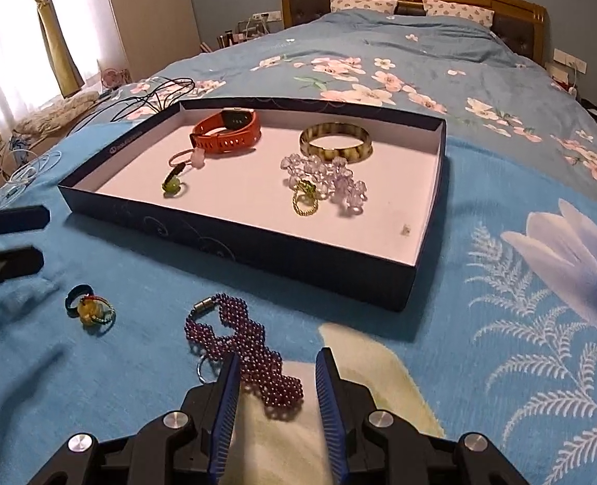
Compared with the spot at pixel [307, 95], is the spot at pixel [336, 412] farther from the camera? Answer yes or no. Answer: no
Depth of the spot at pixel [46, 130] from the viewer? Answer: 1.527m
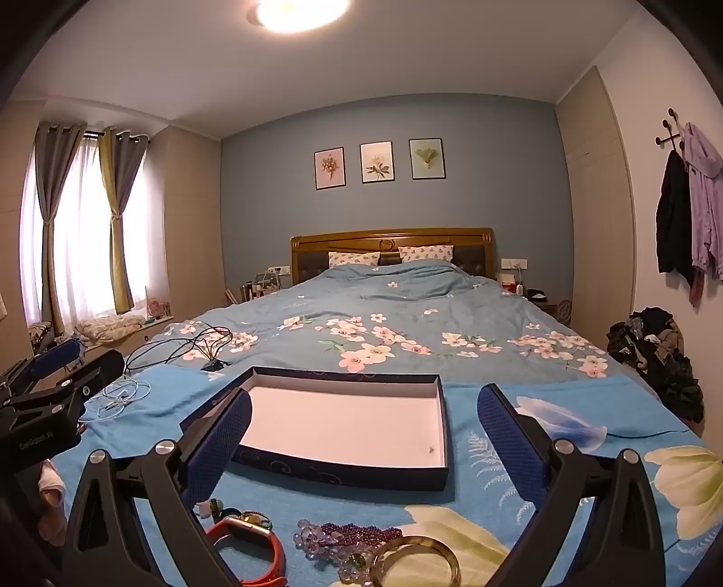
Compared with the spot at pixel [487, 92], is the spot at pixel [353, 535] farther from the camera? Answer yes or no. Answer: no
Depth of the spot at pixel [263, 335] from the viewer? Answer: 1.012m
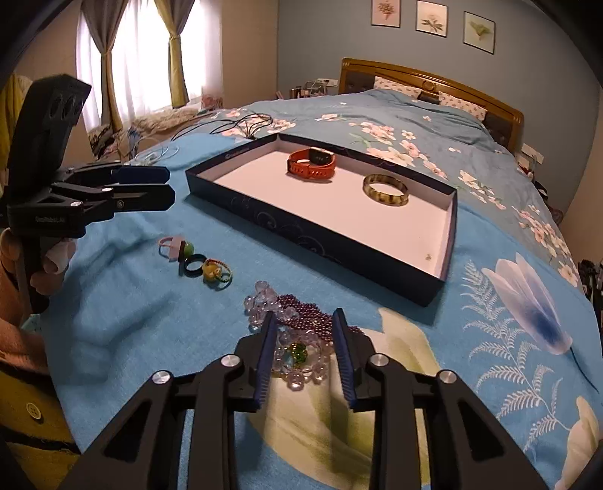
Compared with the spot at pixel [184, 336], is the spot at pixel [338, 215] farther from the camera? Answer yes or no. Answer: yes
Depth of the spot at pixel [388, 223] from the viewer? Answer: 0.231m
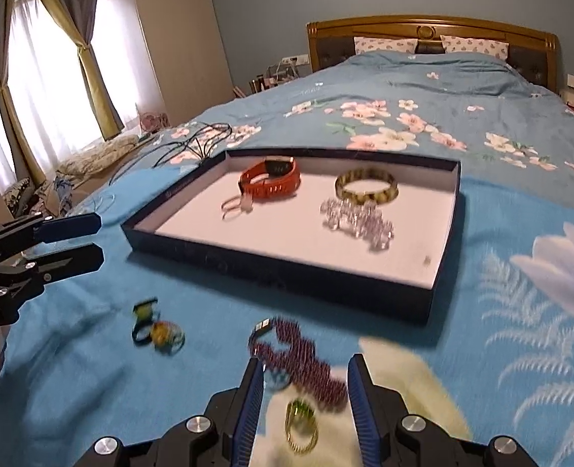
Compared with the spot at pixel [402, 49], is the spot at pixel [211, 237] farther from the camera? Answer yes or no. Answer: no
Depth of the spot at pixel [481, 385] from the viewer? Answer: 0.122m
